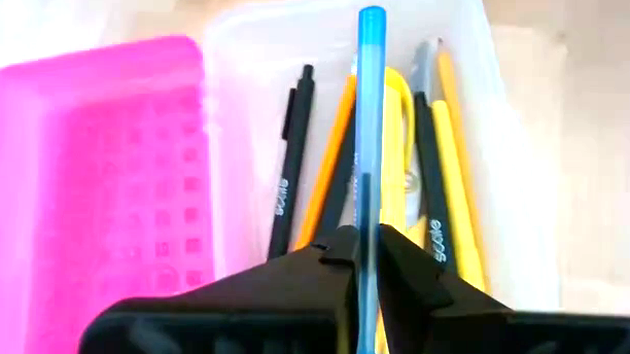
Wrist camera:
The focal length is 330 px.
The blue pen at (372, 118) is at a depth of ten centimetres.
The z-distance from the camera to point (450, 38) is seventeen centimetres.
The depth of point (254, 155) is eighteen centimetres.
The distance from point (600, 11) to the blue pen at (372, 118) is eighteen centimetres.
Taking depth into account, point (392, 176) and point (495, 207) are five centimetres apart.
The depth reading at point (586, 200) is sixteen centimetres.
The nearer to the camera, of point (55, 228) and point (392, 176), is point (392, 176).
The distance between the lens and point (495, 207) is fifteen centimetres.
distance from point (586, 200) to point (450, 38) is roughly eleven centimetres
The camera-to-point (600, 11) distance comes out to eighteen centimetres.
